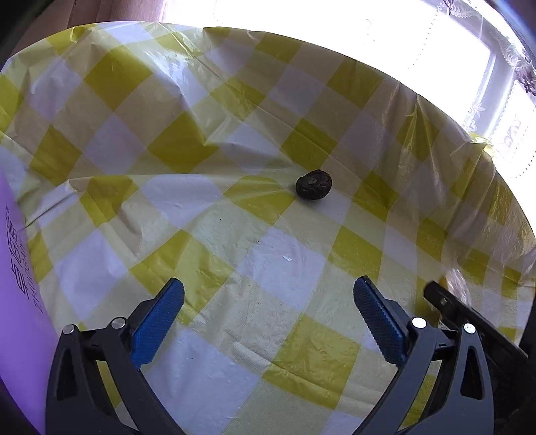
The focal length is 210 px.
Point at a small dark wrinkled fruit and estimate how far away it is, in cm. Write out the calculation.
Pixel: (314, 185)
Endpoints: (297, 195), (330, 176)
Size in the image = √((330 − 297)² + (195 − 176)²) = 38 px
Physical size ≈ 4.3 cm
Depth = focal length × physical size ÷ size in the image = 210 × 4.3 ÷ 38 = 23.8 cm
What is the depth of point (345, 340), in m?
0.129
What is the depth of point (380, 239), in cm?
21.7
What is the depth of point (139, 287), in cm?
11.5
